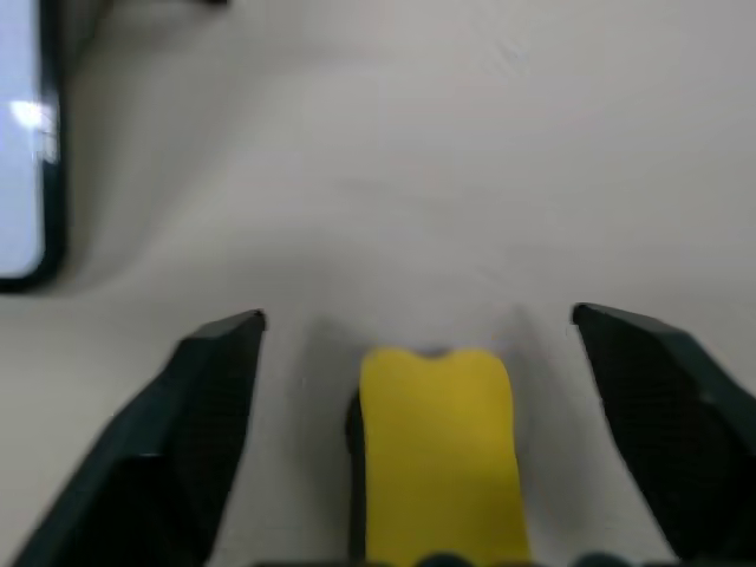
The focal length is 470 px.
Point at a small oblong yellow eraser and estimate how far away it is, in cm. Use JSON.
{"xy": [441, 442], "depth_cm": 9.5}
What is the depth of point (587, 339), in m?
0.095
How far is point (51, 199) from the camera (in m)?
0.105
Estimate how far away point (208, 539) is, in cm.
7.0
